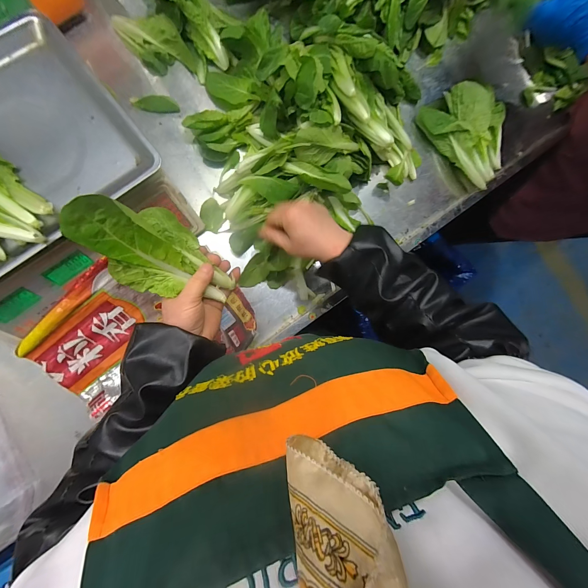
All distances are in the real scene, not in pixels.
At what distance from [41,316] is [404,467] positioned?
50.5 cm

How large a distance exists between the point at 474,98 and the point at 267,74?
379mm

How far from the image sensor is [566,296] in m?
1.488

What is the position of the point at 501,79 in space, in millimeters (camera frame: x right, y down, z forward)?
(440, -454, 572)

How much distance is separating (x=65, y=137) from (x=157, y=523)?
0.449m

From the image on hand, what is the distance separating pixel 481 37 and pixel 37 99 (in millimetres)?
802

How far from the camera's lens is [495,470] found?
151 mm

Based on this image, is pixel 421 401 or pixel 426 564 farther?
pixel 421 401

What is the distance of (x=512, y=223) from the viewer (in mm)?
689

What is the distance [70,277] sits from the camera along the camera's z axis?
0.396 metres

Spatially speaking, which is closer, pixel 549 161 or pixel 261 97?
pixel 261 97

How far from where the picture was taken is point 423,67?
1.775ft

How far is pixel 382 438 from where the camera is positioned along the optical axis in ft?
0.589

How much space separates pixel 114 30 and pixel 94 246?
44.5 cm

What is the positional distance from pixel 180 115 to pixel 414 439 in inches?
22.64

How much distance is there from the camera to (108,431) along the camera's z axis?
276 mm

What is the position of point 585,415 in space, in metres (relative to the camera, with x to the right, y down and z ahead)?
(0.213, 0.089, 0.198)

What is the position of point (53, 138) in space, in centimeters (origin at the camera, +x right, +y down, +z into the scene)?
(-31.3, -20.2, 35.1)

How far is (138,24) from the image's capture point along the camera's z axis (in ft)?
1.463

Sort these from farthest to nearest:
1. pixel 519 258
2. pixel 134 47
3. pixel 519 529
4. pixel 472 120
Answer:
pixel 519 258 > pixel 472 120 > pixel 134 47 > pixel 519 529

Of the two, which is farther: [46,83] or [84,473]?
[46,83]

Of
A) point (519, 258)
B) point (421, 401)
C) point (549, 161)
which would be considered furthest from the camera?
point (519, 258)

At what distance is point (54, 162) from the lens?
35.2 centimetres
